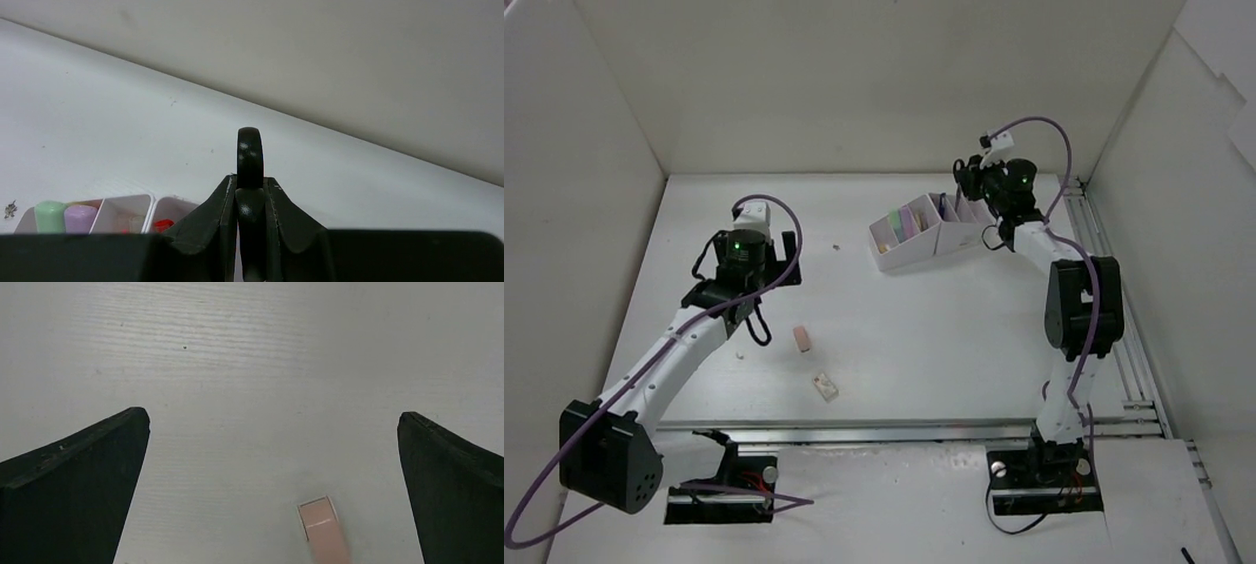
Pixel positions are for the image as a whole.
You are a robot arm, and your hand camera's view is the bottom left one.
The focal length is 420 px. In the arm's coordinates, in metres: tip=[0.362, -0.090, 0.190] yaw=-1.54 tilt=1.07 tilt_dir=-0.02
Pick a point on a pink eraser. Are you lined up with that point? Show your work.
Pink eraser: pixel (327, 546)
Spot straight below the gripper: (259, 434)
Error right in the picture: about 0.046 m
Error up in the picture: about -0.075 m
Picture right, in the arm's axes = (cos(yaw), sin(yaw)) = (cos(-1.54), sin(-1.54)) = (0.031, -1.000)
Picture up, in the arm's axes = (-sin(yaw), cos(yaw)) = (1.000, 0.031)
Move = error right * picture right + error up * picture up = 0.046 * (0.031, -1.000) + (-0.075) * (1.000, 0.031) = (-0.074, -0.048) m
Goal = tip + move = (0.362, -0.090) + (-0.074, -0.048) = (0.288, -0.138) m
Distance to move = sqrt((-0.074)^2 + (-0.048)^2) = 0.088 m
Lined up (within 0.02 m)? 0.088 >= 0.02, so no
